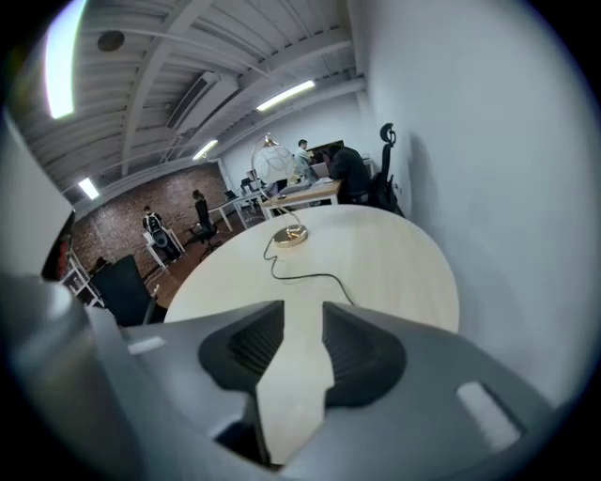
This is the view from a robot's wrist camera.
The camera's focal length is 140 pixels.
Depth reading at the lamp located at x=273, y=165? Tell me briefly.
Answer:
Looking through the camera, the lamp located at x=273, y=165 is about 0.387 m away.
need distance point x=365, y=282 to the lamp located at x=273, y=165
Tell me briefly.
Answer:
The Euclidean distance from point x=365, y=282 to the lamp located at x=273, y=165 measures 0.397 m.
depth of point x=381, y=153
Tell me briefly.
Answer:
In this image, the depth of point x=381, y=153 is roughly 2.114 m.
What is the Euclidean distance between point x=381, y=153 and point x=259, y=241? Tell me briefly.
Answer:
A straight line from point x=381, y=153 to point x=259, y=241 would be 2.617 m long.
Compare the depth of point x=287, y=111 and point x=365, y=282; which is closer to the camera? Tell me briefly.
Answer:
Measured from the camera, the closer of point x=287, y=111 and point x=365, y=282 is point x=365, y=282.
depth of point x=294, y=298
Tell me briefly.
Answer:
The distance from the camera to point x=294, y=298 is 0.321 m.
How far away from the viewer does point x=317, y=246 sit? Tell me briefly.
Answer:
Looking through the camera, point x=317, y=246 is about 0.484 m away.
